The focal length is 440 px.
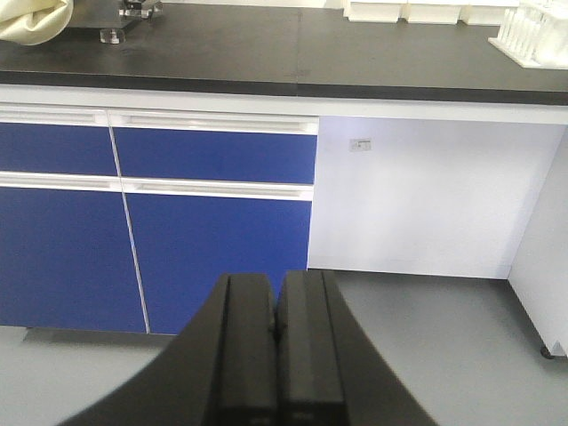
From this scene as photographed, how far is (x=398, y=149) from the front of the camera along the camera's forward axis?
1171mm

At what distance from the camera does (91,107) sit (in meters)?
0.79

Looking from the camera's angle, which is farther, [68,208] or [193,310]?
[193,310]

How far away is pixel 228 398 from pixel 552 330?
126.3cm

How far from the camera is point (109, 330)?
1.12 m

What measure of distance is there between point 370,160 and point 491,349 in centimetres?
58.0

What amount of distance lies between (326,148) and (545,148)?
56.0 cm

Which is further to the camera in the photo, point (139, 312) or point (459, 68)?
point (139, 312)

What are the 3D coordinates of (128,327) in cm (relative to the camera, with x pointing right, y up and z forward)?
(-39.2, -28.9, 111.8)

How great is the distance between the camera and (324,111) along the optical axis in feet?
2.51

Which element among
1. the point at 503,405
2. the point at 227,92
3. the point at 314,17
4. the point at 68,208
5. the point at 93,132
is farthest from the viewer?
the point at 314,17

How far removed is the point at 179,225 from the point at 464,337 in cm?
81.1

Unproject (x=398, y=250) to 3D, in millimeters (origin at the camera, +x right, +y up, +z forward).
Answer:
(351, -113, 1359)

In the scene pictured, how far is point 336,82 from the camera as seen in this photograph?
0.74m

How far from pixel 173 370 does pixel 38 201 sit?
3.186 ft

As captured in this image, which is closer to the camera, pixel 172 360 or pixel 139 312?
pixel 172 360

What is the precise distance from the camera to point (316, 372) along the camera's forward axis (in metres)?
0.08

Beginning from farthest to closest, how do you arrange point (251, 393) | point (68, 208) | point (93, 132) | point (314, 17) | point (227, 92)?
1. point (314, 17)
2. point (68, 208)
3. point (93, 132)
4. point (227, 92)
5. point (251, 393)

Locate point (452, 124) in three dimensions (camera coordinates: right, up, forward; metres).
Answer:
(0.428, 0.225, 1.126)

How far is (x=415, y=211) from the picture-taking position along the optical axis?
1.28 metres

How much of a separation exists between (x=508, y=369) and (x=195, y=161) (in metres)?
0.92

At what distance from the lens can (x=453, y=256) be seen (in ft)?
4.46

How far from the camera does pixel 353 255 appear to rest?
4.529 feet
